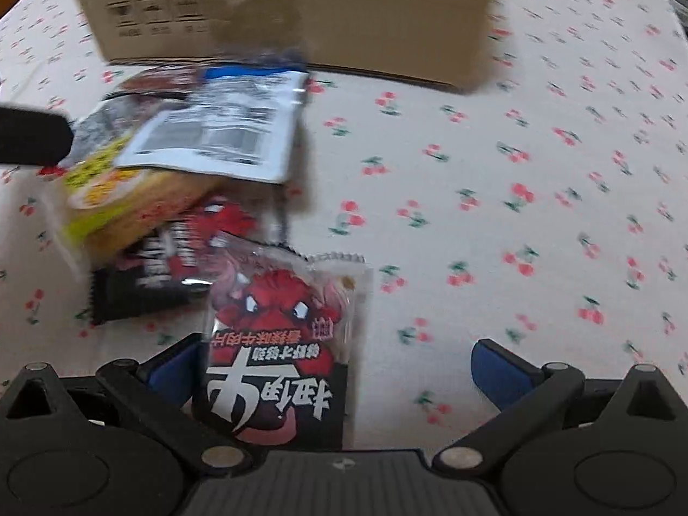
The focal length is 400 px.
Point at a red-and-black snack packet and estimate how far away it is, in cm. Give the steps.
Pixel: (283, 311)
Edges: (205, 334), (353, 356)
Apparent size = √((353 − 205)² + (356 − 334)²) = 150 px
True size ≈ 4.8 cm
Distance = focal length × true size / apparent size = 400 × 4.8 / 150 = 12.8 cm
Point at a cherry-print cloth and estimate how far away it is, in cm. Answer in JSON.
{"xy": [557, 211], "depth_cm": 18.5}
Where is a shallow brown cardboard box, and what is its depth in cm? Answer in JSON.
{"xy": [313, 1], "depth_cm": 17.9}
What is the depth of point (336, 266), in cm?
16.6
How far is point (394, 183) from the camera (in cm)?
18.9
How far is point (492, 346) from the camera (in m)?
0.120
